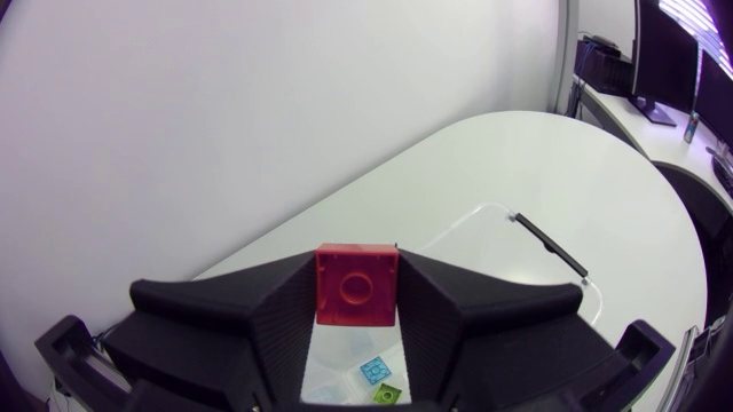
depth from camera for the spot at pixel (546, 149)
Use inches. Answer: 21.8in, roughly.
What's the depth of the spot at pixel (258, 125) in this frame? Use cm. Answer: It's 41.7cm away.
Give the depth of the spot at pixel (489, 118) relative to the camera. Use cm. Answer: Close to 70.2cm.
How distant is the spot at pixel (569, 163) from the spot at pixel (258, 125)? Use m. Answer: Roughly 0.726m in a straight line.
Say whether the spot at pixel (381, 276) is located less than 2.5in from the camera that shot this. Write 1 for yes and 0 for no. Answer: 0
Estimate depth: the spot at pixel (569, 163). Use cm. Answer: That's 50.0cm.
